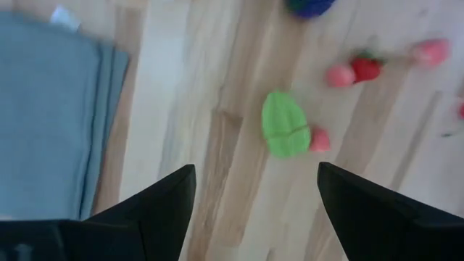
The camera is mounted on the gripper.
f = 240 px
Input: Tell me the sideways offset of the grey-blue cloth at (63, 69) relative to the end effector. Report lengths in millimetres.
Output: My estimate is 193 mm to the left.
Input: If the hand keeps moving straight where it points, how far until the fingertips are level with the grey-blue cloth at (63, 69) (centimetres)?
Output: That'd be 15.9 cm.
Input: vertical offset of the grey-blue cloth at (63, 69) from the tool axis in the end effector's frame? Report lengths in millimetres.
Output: Move 34 mm up.
